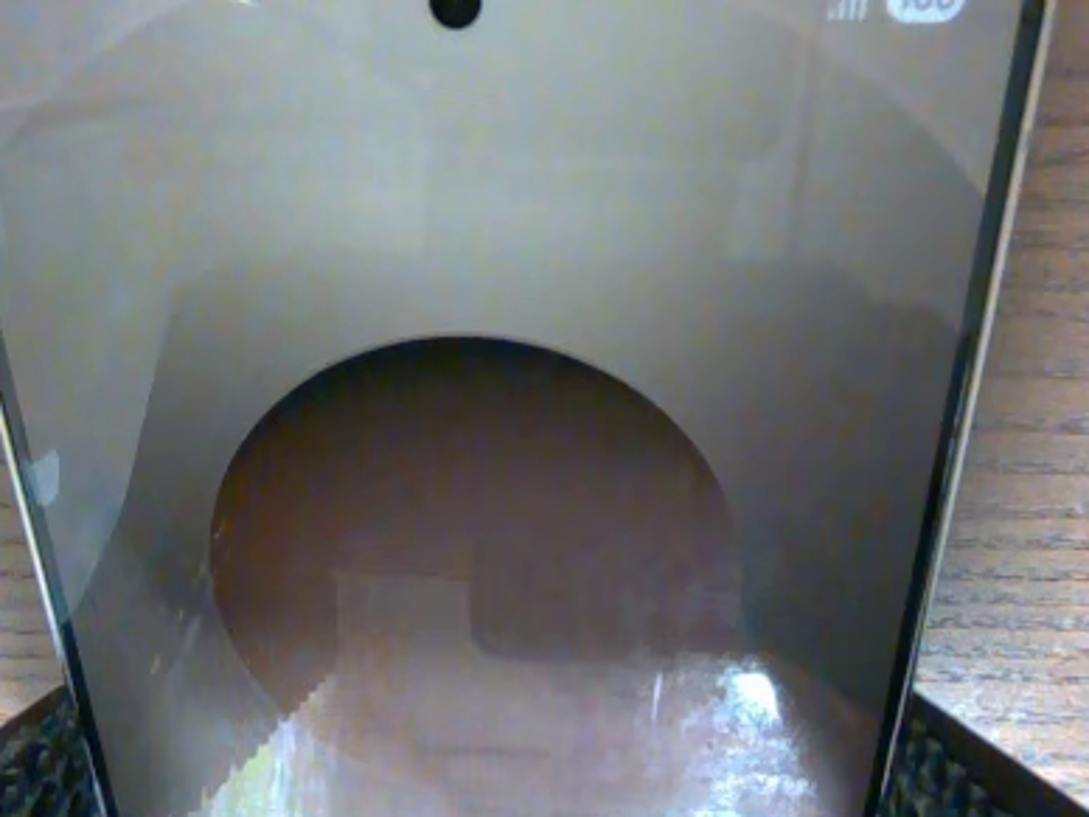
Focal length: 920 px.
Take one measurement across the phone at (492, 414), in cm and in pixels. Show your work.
Physical size ≈ 8.0 cm
Endpoints: (0, 417), (968, 413)
Apparent size = √((968 - 0)² + (417 - 413)²) = 968 px
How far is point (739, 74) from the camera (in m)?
0.063
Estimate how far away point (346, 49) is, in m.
0.063
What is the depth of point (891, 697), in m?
0.084
